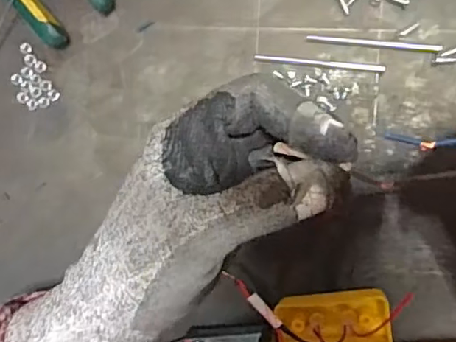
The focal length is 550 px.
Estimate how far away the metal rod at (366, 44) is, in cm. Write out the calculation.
Edge pixels: (305, 37), (442, 50)
Physical span ≈ 7.6 cm
Span in the image = √((442 − 305)² + (50 − 37)²) = 138 px
Distance = focal length × physical span ÷ span in the image = 550 × 7.6 ÷ 138 = 30.3 cm
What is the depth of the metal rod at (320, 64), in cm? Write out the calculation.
Edge pixels: (253, 57), (386, 70)
Physical span ≈ 7.4 cm
Span in the image = √((386 − 253)² + (70 − 57)²) = 134 px
Distance = focal length × physical span ÷ span in the image = 550 × 7.4 ÷ 134 = 30.4 cm
